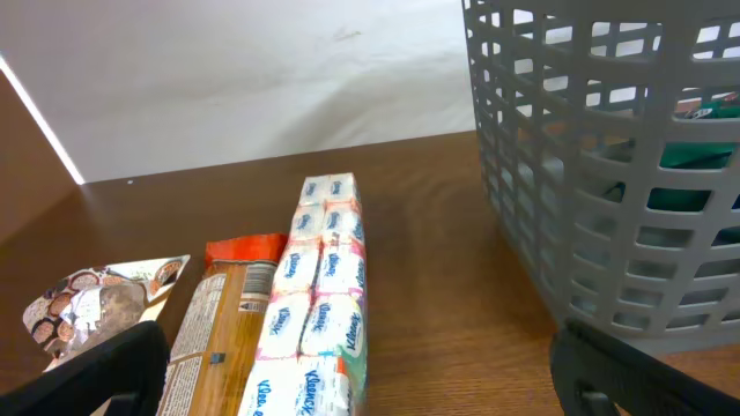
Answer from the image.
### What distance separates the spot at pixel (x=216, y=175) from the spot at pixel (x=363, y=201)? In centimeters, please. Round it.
About 29 cm, straight-line.

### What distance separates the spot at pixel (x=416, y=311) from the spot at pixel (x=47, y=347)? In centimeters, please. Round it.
About 30 cm, straight-line.

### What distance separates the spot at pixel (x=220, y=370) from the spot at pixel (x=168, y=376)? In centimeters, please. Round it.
About 4 cm, straight-line.

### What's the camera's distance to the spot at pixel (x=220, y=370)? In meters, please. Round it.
0.25 m from the camera.

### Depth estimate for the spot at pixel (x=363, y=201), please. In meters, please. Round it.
Somewhere near 0.48 m.

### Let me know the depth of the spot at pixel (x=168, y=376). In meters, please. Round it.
Somewhere near 0.26 m.

